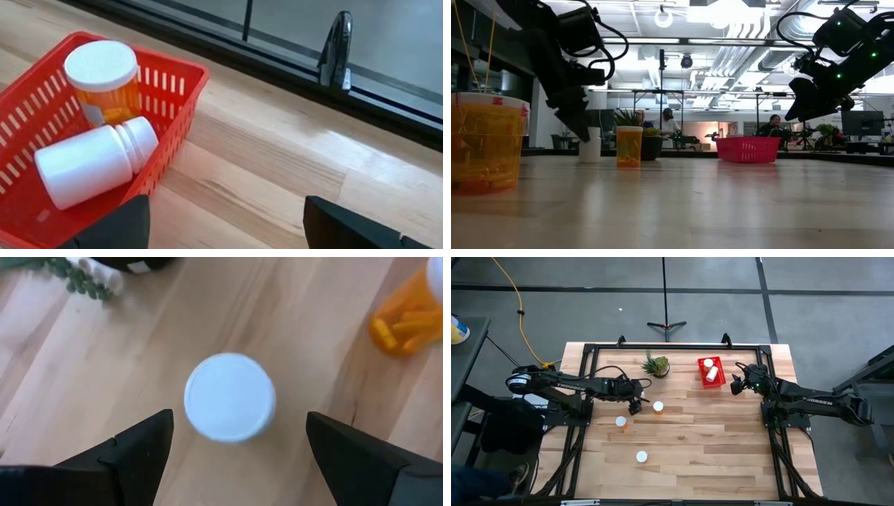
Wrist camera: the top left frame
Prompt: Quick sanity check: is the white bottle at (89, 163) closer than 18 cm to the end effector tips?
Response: Yes

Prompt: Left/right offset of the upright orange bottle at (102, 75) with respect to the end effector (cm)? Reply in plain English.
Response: 7.1 cm left, roughly.

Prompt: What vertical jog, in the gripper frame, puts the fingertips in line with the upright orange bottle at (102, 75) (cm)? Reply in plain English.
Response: Jog 2.8 cm up.

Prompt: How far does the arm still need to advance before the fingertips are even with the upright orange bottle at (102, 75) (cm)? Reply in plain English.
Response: 10.6 cm more.

